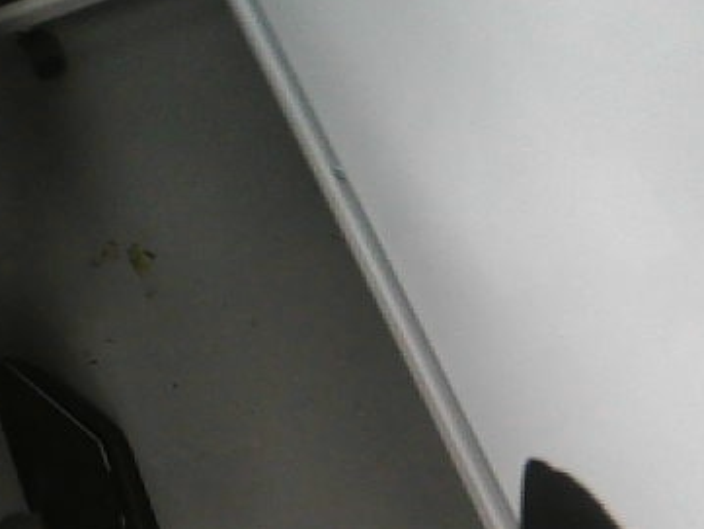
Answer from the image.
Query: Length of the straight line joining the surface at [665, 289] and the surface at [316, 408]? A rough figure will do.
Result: Approximately 30 inches.
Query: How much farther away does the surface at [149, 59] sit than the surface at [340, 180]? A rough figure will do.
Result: Approximately 29 inches.
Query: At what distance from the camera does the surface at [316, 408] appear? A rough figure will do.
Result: Approximately 42 inches.
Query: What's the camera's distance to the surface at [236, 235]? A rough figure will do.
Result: Approximately 45 inches.
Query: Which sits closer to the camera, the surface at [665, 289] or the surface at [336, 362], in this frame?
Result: The surface at [665, 289].
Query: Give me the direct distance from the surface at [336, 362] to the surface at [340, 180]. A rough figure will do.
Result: Approximately 26 inches.
